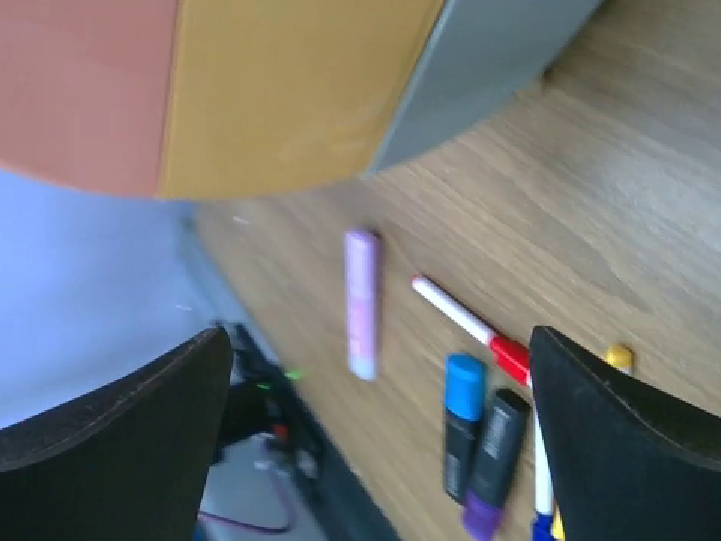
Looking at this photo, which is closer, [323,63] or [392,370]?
[323,63]

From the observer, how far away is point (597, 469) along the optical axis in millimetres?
93

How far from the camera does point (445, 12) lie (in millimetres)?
174

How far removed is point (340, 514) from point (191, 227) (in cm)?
40.1

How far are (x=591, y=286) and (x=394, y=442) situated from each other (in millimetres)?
239

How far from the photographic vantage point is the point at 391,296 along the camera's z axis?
0.415 meters

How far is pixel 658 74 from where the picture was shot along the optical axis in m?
0.221

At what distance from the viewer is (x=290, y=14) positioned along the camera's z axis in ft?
0.490

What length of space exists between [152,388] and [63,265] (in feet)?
2.389

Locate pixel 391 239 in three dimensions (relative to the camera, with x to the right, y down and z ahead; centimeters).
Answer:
(2.1, -2.1, 40.0)

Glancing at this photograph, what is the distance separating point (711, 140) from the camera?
209mm

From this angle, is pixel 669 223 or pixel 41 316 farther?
pixel 41 316

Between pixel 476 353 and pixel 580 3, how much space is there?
0.208 metres

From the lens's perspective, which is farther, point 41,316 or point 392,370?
point 41,316

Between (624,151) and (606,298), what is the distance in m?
0.068

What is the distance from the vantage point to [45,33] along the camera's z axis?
0.130m

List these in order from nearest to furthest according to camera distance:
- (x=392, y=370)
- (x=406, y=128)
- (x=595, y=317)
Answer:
1. (x=406, y=128)
2. (x=595, y=317)
3. (x=392, y=370)

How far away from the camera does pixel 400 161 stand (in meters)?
0.229

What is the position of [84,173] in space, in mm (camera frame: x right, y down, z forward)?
(-75, -27, 166)

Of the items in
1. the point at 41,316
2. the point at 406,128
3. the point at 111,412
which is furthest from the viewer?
the point at 41,316

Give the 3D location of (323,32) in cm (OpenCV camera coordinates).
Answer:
(-1.0, -6.4, 15.8)

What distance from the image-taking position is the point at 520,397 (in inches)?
12.81

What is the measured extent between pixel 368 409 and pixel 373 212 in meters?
0.168
